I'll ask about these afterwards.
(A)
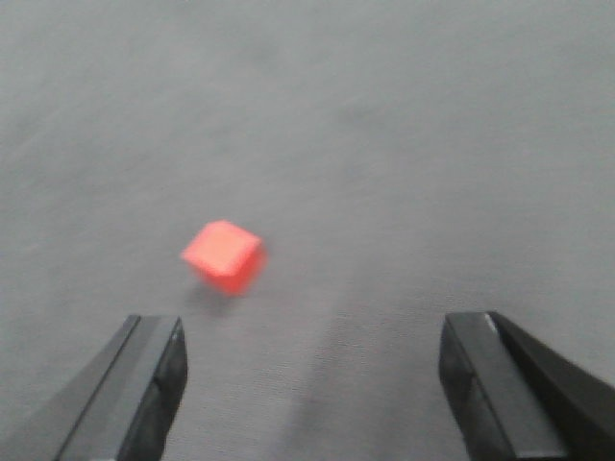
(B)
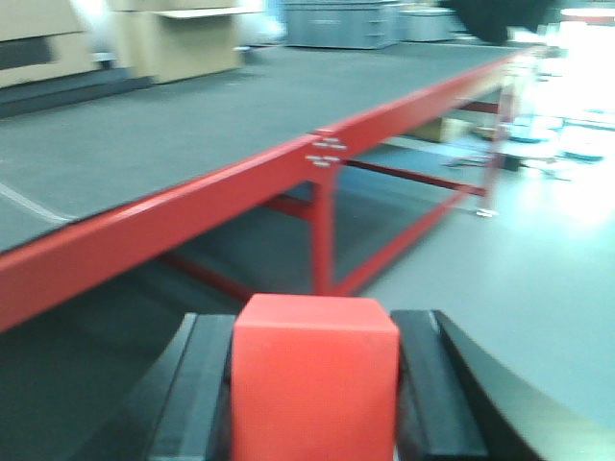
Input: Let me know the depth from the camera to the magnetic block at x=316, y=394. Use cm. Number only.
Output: 9.7
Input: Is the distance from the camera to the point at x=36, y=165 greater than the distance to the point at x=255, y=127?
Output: no
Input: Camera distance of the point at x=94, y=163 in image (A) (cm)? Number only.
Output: 44.0
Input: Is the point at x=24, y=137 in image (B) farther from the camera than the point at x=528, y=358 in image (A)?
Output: yes
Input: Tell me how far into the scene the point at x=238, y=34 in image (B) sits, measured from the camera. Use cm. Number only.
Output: 180.6
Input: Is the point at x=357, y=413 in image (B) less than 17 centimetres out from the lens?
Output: yes
